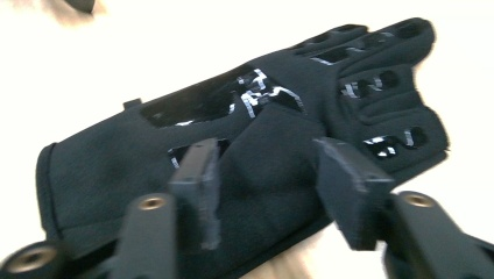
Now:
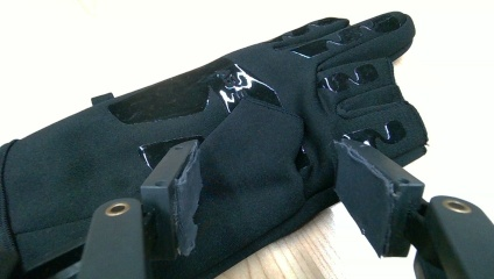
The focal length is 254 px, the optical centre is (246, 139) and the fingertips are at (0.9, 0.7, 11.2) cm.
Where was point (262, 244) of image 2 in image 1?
[288, 245]
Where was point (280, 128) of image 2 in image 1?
[303, 134]
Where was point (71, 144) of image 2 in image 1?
[107, 147]
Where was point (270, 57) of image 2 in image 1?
[293, 64]
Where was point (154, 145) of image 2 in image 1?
[182, 149]
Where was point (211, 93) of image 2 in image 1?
[235, 99]
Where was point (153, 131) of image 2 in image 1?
[181, 135]
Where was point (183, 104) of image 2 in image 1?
[209, 108]
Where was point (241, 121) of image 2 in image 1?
[265, 127]
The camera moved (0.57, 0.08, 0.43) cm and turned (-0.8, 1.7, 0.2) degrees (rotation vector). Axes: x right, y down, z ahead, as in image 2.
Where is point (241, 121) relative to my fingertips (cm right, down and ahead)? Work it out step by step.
In image 1: (265, 127)
Lens distortion: small, but the parallax is too slight for a reliable depth
Depth: about 11.8 cm
Right of the camera = (x - centre x) * depth / focal length = (241 - 246) * 11.8 / 254 = -0.2 cm
Down from the camera = (y - centre y) * depth / focal length = (121 - 139) * 11.8 / 254 = -0.8 cm
From the fingertips = (right, down, depth) - fingertips = (-0.2, -0.8, 11.8) - (0.9, 0.7, 11.2) = (-1.1, -1.5, 0.6) cm
Between the fingers? maybe
